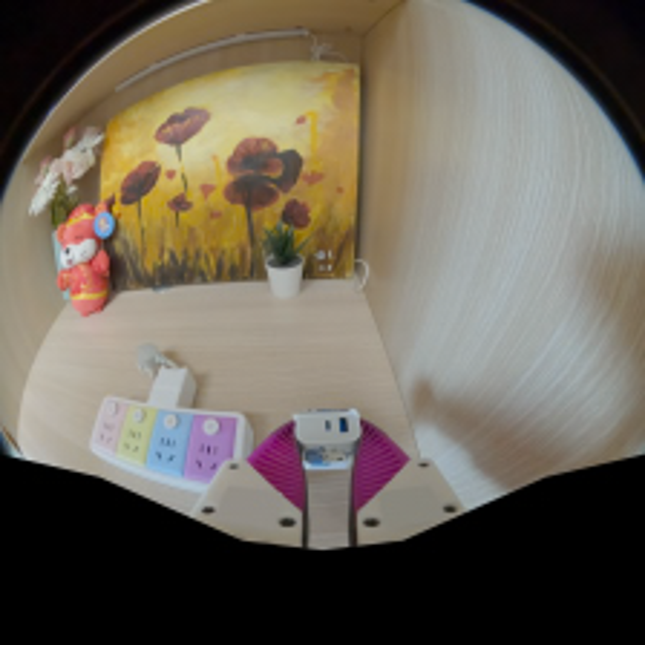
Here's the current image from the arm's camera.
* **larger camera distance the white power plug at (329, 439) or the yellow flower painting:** The yellow flower painting
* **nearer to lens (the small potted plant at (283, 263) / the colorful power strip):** The colorful power strip
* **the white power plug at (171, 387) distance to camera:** 21.6cm
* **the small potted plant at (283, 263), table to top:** 9.5cm
